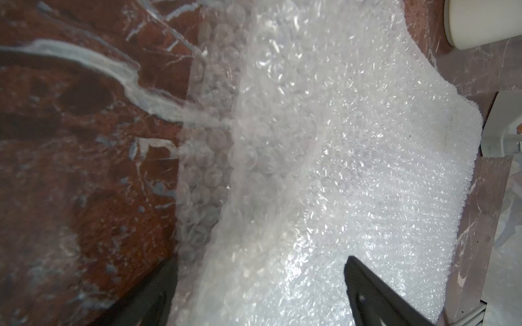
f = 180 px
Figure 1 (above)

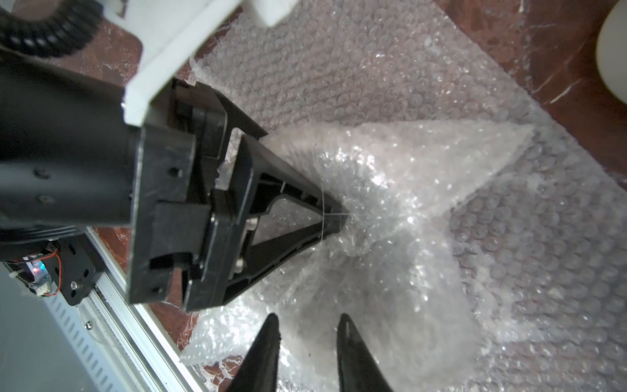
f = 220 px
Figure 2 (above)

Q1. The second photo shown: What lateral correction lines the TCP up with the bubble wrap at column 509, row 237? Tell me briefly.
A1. Approximately 143 millimeters to the right.

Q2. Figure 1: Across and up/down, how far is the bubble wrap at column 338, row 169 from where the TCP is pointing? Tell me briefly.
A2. About 65 millimeters to the right and 15 millimeters up.

